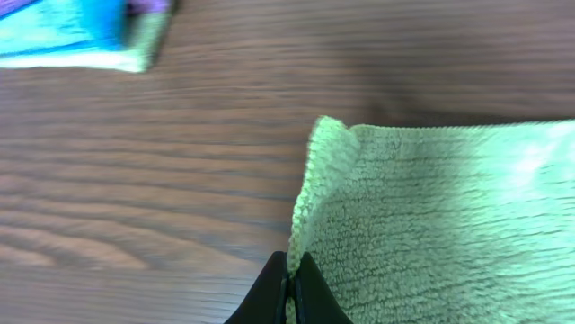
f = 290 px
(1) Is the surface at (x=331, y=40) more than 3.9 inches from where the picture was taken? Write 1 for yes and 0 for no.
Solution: 1
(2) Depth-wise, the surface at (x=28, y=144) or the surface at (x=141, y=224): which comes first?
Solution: The surface at (x=141, y=224)
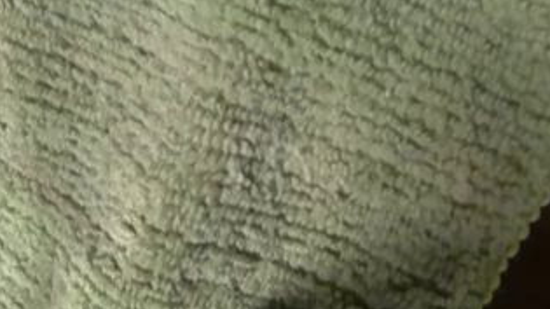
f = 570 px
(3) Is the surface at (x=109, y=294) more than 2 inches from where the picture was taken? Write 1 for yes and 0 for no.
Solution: 1
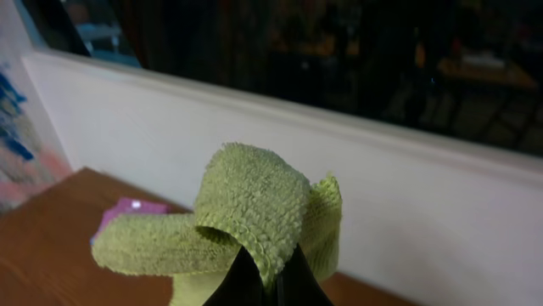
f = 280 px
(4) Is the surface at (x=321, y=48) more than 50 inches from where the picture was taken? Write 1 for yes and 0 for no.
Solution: 0
